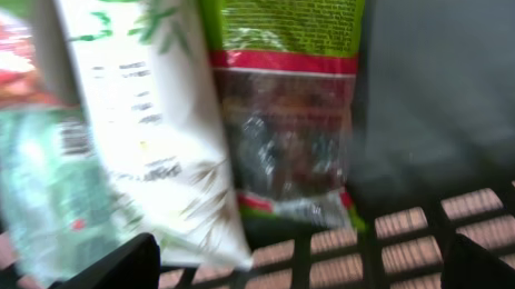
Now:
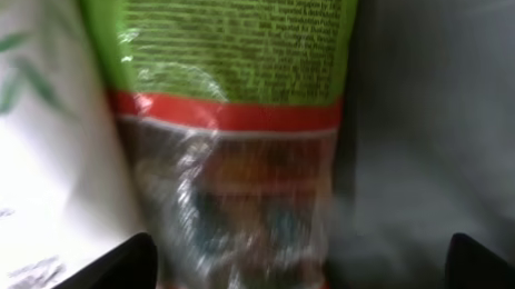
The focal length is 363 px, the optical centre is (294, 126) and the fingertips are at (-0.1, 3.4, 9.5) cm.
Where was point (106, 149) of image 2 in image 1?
[208, 87]
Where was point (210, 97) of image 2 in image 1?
[276, 49]
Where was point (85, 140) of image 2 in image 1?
[200, 76]
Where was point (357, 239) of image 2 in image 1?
[369, 165]
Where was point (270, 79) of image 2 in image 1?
[314, 38]
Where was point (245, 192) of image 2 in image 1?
[297, 115]
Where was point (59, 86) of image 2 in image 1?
[190, 39]
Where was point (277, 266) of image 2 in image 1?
[315, 171]
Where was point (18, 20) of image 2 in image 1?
out of view
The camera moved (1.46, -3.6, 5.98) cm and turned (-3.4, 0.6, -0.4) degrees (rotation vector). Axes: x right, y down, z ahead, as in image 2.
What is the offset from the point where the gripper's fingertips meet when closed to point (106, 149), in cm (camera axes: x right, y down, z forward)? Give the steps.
Same point in image 1: (208, 87)
Lens distortion: small
Corrected for the turn = (208, 87) rotated by (3.4, -0.6, 0.4) degrees = (204, 64)
Parallax in x = 204 - 106 = 98 px
Pixels from centre = 204 - 294 = -90 px
Depth = (focal length * move right - pixels from centre * move ahead) / parallax = (363 * 1.46 - (-90) * 5.98) / 98 = (529.98 - (-538.2)) / 98 = 1068.18 / 98 = 10.9 cm
Right of the camera = (x - centre x) * depth / focal length = (106 - 294) * 10.9 / 363 = -5.6 cm
Down from the camera = (y - centre y) * depth / focal length = (149 - 126) * 10.9 / 363 = 0.7 cm
Offset = (right, down, depth) - fingertips = (-5.6, 0.7, 10.9) - (-0.1, 3.4, 9.5) = (-5.5, -2.7, 1.4) cm
Between the fingers? no
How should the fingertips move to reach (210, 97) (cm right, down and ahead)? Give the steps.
Same point in image 1: (276, 49)
Lens distortion: small
Corrected for the turn = (276, 49) rotated by (3.4, -0.6, 0.4) degrees = (273, 26)
Parallax in y = 26 - 97 = -71 px
Pixels from centre = 26 - 126 = -100 px
Depth = (focal length * move down - pixels from centre * move ahead) / parallax = (363 * (-3.6) - (-100) * 5.98) / (-71) = (-1306.8 - (-598)) / (-71) = -708.8 / (-71) = 10.0 cm
Right of the camera = (x - centre x) * depth / focal length = (210 - 294) * 10.0 / 363 = -2.3 cm
Down from the camera = (y - centre y) * depth / focal length = (97 - 126) * 10.0 / 363 = -0.8 cm
Offset = (right, down, depth) - fingertips = (-2.3, -0.8, 10.0) - (-0.1, 3.4, 9.5) = (-2.2, -4.2, 0.5) cm
Between the fingers? no
